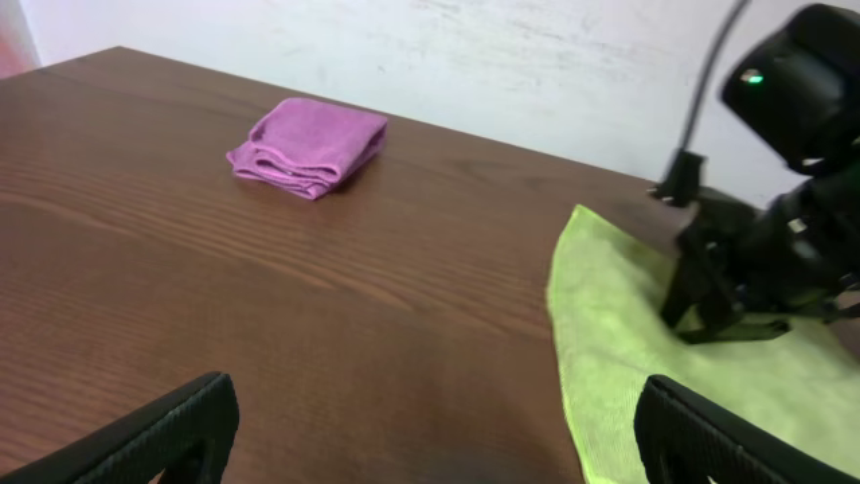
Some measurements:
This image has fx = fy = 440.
Measure how far the cloth at pixel x=632, y=351 is from the gripper's fingertips. Answer in cm. Leave out the unit. -> 27.6
